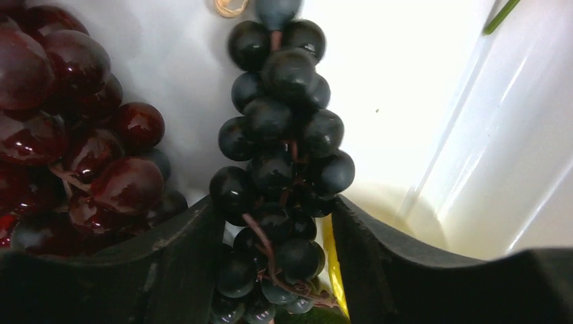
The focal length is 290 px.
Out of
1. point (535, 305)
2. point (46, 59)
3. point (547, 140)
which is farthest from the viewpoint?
point (547, 140)

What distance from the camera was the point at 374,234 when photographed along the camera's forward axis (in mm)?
91

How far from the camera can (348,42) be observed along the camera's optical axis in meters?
0.125

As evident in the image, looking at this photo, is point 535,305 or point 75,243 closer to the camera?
point 535,305

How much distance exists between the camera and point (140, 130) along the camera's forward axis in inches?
4.54

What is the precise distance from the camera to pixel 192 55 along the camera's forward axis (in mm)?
121

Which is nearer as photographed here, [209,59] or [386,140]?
[209,59]

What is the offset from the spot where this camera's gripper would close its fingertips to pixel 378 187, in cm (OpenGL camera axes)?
(5.5, 0.6, -1.1)

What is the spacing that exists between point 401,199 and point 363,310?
0.306ft

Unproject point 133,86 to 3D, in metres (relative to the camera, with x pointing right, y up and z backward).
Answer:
(-0.063, 0.033, -0.123)

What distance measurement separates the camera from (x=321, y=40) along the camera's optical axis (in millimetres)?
110

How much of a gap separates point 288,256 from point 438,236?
113 millimetres

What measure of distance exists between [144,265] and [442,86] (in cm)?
14.3

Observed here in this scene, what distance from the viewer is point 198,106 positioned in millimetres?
130

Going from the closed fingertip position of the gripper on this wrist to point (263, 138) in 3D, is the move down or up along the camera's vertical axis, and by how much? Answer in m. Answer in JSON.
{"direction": "up", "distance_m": 0.029}

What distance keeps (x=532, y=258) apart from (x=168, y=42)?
0.418ft

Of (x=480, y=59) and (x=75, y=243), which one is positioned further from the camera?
(x=480, y=59)

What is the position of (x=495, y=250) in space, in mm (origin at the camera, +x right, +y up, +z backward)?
(111, -44, -150)

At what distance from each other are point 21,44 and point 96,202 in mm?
50

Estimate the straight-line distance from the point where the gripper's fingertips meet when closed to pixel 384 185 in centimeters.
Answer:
6.0

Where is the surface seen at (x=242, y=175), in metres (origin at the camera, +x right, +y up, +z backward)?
(-0.016, -0.005, -0.120)

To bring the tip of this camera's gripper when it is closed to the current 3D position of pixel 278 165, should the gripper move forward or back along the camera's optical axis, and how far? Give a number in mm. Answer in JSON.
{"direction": "back", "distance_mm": 38}

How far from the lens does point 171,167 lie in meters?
0.142

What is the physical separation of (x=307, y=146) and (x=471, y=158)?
103mm

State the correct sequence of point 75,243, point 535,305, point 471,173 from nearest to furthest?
1. point 535,305
2. point 75,243
3. point 471,173

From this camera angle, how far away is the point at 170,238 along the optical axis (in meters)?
0.087

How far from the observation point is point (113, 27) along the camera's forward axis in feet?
0.369
